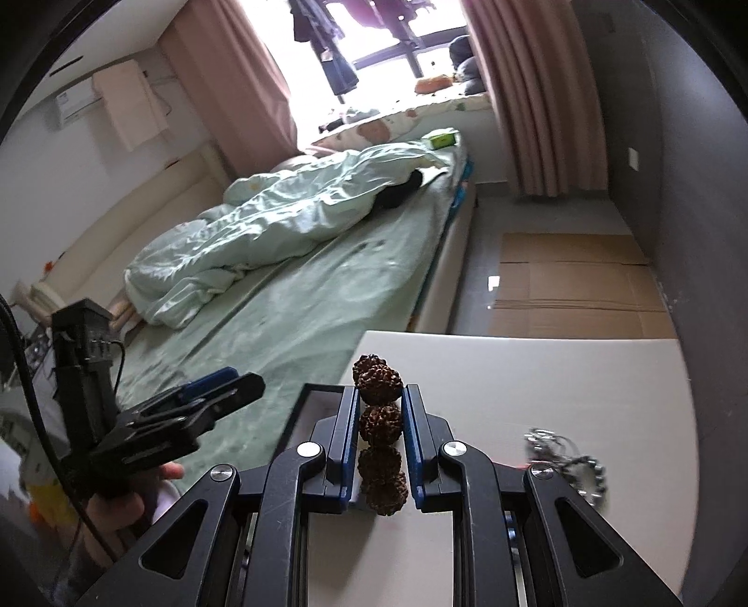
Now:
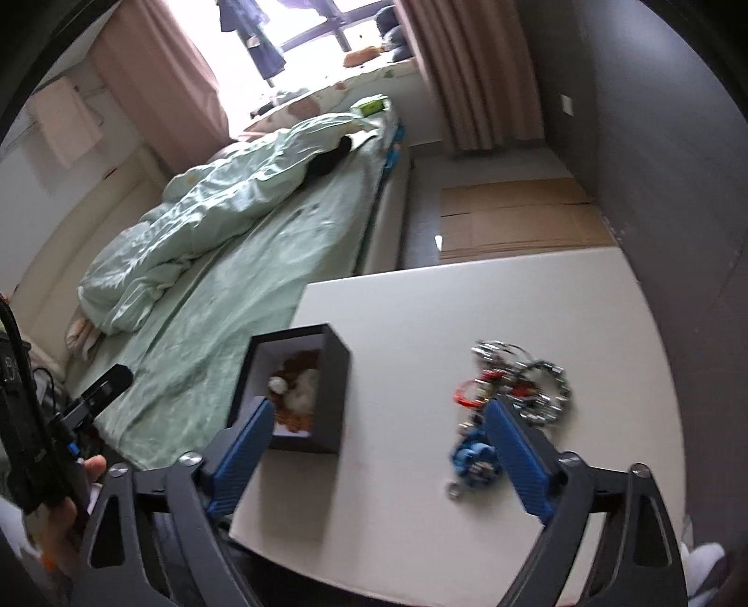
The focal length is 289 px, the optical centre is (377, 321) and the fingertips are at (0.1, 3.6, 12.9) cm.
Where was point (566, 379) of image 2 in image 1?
[604, 476]
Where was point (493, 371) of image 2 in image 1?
[540, 462]
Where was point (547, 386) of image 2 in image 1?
[586, 482]
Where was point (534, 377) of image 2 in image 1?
[576, 472]
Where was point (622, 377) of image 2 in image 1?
[653, 478]
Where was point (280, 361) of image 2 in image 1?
[330, 410]
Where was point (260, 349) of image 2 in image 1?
[312, 396]
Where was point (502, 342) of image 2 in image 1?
[553, 433]
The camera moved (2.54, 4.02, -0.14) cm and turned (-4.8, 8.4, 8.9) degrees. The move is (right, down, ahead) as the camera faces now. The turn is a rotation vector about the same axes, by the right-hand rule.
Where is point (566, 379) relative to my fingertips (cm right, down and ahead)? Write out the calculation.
In image 1: (604, 476)
Lens distortion: too large to triangulate
Depth ≈ 20.9 cm
Right of the camera ≈ 16.4 cm
Down from the camera ≈ 5.1 cm
Offset = (right, down, depth) - fingertips = (16.4, 5.1, 20.9) - (0.1, 3.6, 12.9) = (16.3, 1.5, 8.0) cm
If I closed now, would that point be between the fingertips? no
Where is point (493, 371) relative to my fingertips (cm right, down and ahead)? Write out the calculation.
In image 1: (540, 462)
Lens distortion: too large to triangulate
Depth ≈ 23.1 cm
Right of the camera ≈ 9.9 cm
Down from the camera ≈ 4.3 cm
Offset = (right, down, depth) - fingertips = (9.9, 4.3, 23.1) - (0.1, 3.6, 12.9) = (9.8, 0.7, 10.2) cm
If I closed now, would that point be between the fingertips? no
